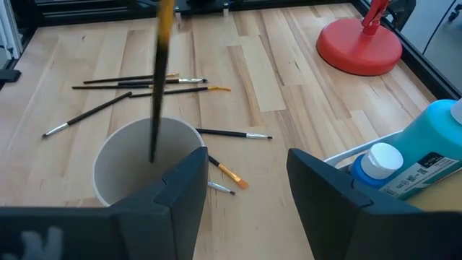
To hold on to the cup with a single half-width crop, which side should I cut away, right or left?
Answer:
right
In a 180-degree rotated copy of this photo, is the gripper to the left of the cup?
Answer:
yes
